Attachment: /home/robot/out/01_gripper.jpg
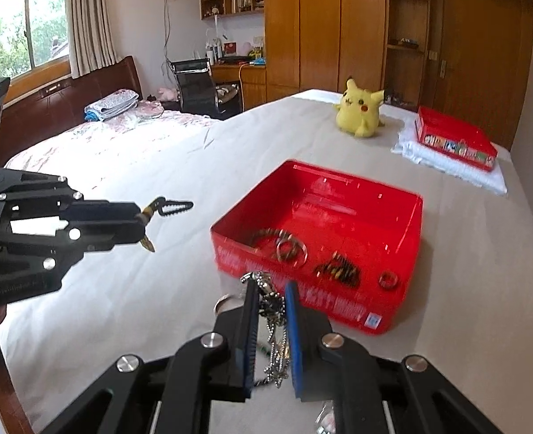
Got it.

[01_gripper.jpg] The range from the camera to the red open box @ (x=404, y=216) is 0.415 metres.
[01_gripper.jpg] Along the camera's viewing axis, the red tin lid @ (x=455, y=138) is 0.584 metres out.
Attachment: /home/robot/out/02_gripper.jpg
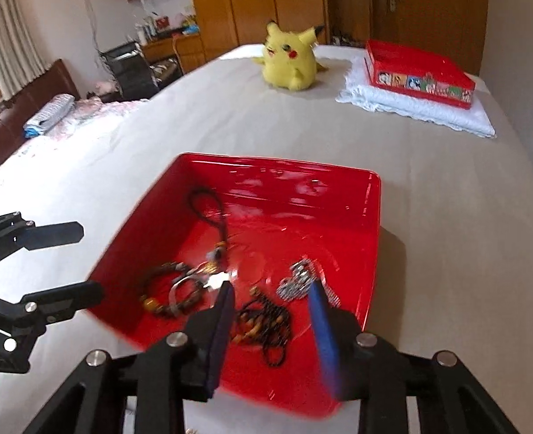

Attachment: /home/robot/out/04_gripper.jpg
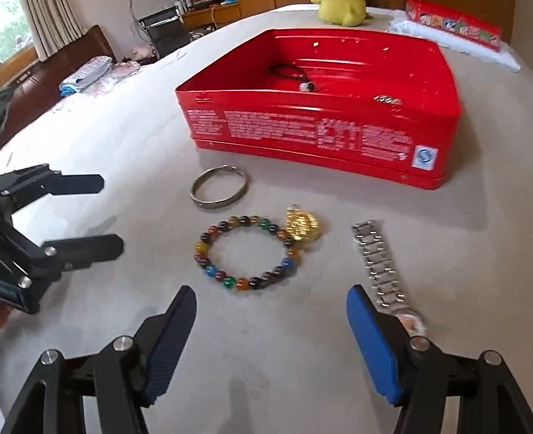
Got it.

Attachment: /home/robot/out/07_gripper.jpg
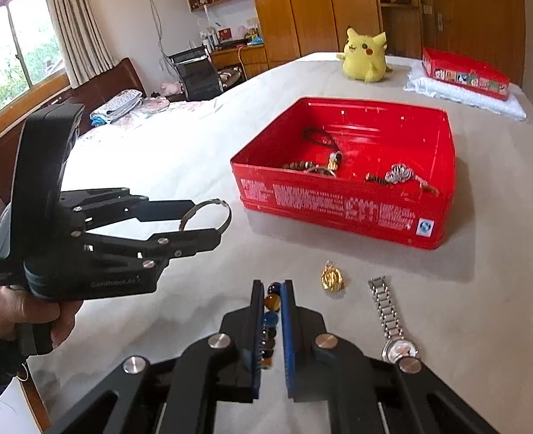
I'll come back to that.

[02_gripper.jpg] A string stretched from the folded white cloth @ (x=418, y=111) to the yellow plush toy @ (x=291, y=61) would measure 0.281 metres.
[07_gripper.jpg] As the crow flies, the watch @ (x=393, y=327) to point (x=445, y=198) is 0.119 metres.
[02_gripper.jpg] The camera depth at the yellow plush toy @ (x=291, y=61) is 0.507 metres.
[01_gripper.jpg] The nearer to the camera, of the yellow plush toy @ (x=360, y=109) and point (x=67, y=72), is the yellow plush toy @ (x=360, y=109).
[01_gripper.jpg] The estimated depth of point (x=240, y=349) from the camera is 0.075 metres.
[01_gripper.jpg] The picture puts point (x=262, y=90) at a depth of 2.487 metres.
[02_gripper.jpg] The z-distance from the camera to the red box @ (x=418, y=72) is 0.443 metres.
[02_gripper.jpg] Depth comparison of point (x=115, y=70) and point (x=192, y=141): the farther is point (x=115, y=70).
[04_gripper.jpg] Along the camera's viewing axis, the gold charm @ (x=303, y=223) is 0.181 metres out.
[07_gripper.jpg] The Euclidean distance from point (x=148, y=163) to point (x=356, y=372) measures 0.562 metres.
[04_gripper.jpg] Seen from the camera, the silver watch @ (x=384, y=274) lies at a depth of 0.153 metres.
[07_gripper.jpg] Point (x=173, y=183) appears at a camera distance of 0.436 metres.
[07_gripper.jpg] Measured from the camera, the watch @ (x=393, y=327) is 0.194 metres away.
